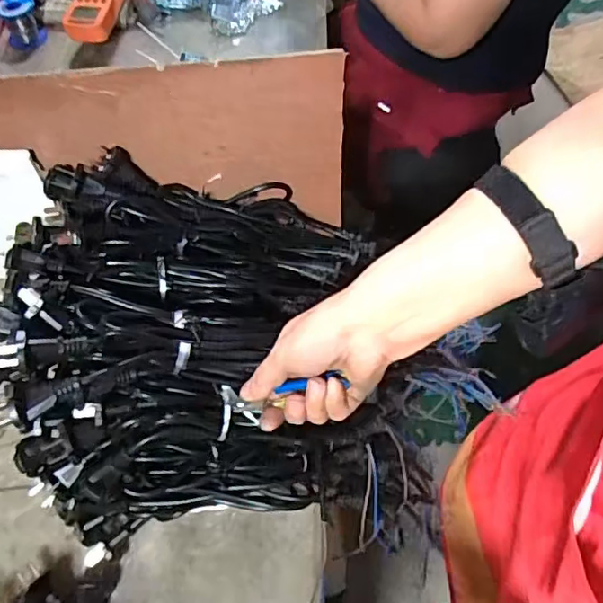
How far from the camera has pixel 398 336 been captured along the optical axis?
367 mm

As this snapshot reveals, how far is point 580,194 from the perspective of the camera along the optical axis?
0.334 m

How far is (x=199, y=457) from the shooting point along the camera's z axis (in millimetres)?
485

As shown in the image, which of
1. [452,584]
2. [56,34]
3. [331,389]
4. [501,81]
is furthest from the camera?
[501,81]

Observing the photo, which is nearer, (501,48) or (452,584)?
(452,584)

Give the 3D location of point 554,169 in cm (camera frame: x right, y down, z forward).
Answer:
(15.0, -8.0, 34.0)

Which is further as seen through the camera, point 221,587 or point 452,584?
point 452,584

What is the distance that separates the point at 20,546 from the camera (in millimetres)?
519

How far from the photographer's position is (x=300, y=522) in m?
0.516

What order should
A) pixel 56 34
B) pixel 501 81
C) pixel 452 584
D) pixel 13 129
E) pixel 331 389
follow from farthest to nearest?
pixel 501 81, pixel 56 34, pixel 452 584, pixel 13 129, pixel 331 389

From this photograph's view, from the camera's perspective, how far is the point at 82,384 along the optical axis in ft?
1.270

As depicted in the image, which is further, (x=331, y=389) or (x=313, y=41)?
(x=313, y=41)

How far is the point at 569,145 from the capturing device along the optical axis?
0.336m

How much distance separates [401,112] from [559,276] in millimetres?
755

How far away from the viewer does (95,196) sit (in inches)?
19.13

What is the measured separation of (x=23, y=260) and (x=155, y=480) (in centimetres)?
21.3

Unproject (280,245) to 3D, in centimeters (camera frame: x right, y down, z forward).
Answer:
(-2.1, -5.7, 56.4)

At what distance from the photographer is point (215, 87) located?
0.454 m

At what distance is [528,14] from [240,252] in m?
0.778

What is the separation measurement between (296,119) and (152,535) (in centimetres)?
38.9

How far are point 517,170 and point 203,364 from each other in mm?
260

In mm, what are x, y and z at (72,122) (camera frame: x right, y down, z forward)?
(-196, -153, 475)

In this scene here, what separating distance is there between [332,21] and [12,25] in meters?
0.753
